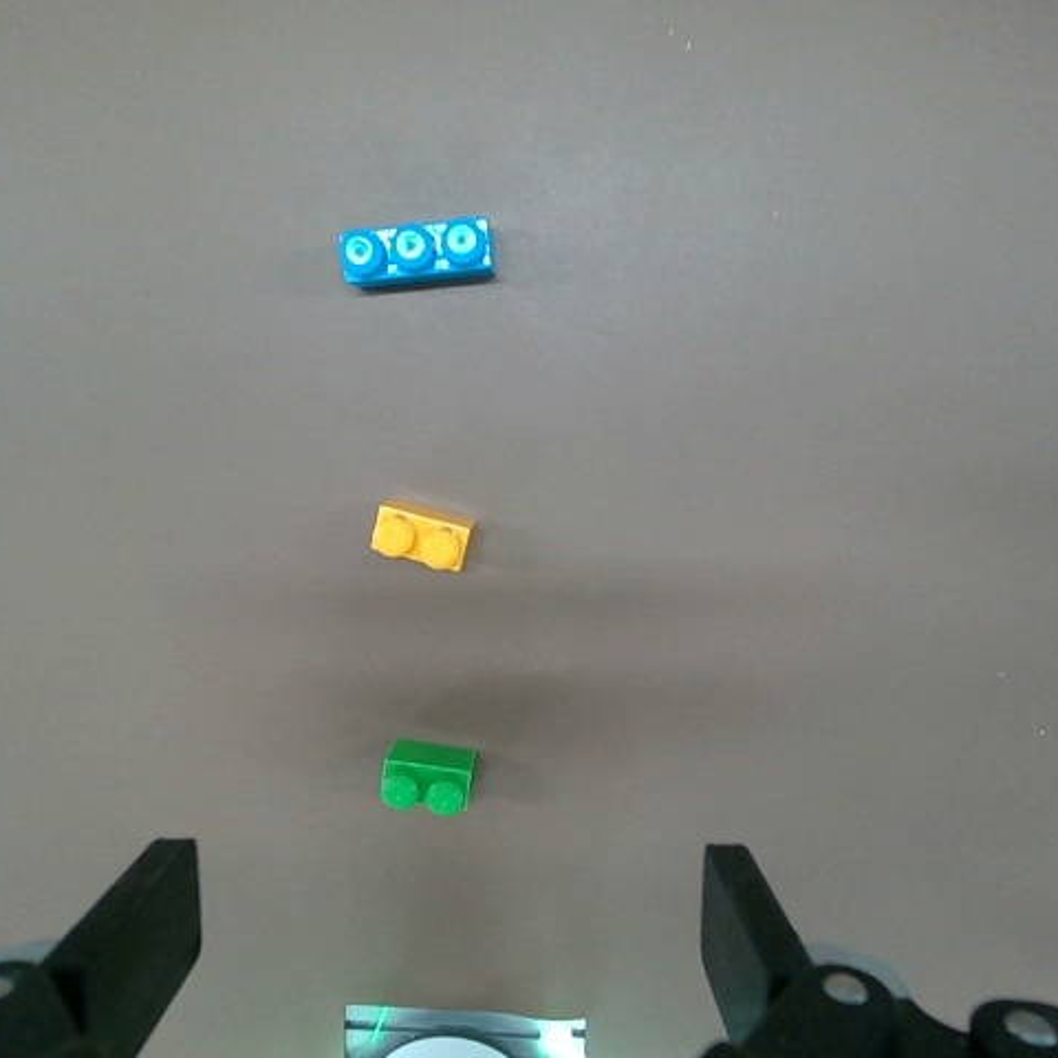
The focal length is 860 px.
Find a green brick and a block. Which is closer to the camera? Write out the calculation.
Green brick: at (430, 772), depth ~ 60.3 cm
Block: at (430, 252), depth ~ 53.2 cm
Comparison: 53.2 < 60.3
Closer to the camera: block
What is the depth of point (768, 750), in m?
0.629
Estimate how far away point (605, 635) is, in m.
0.617
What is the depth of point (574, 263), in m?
0.568
